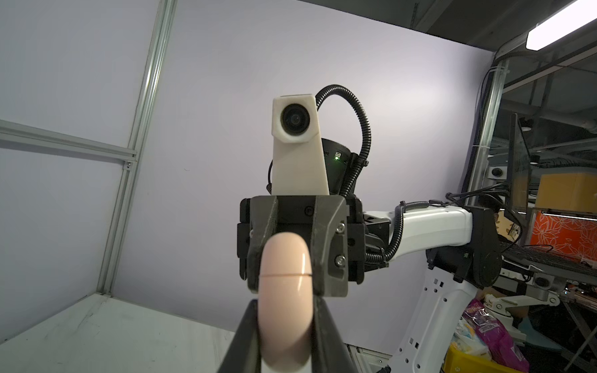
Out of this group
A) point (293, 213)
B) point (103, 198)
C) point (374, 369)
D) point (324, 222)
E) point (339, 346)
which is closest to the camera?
point (339, 346)

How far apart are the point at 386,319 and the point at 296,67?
2.585ft

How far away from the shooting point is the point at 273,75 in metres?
0.695

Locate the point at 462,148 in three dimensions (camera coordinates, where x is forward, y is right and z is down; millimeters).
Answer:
(726, 505, -112)

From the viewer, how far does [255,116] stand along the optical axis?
69.5 cm

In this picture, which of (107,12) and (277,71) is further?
(277,71)

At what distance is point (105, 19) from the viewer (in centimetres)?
49.4

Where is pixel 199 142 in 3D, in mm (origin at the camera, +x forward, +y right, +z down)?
(689, -312, -128)

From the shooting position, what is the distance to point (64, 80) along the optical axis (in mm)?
438

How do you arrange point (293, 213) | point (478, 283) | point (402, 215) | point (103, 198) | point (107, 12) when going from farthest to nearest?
point (103, 198), point (107, 12), point (478, 283), point (402, 215), point (293, 213)

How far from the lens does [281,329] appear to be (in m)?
0.076

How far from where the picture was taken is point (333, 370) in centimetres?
6.1

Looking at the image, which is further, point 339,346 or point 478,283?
point 478,283

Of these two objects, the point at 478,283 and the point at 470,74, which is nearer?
the point at 478,283

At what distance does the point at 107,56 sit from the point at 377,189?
79.4 cm

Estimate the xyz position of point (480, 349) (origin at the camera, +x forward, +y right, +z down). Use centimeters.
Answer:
(67.8, 51.8, 43.4)

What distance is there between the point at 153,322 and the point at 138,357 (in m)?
0.112

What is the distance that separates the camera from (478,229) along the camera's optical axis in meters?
0.357

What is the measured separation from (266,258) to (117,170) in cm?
75.4

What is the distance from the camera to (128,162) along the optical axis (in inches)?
25.70

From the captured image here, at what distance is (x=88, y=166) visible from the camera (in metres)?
0.541

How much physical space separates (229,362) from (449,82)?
887 millimetres

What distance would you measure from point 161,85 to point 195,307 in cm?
65.8
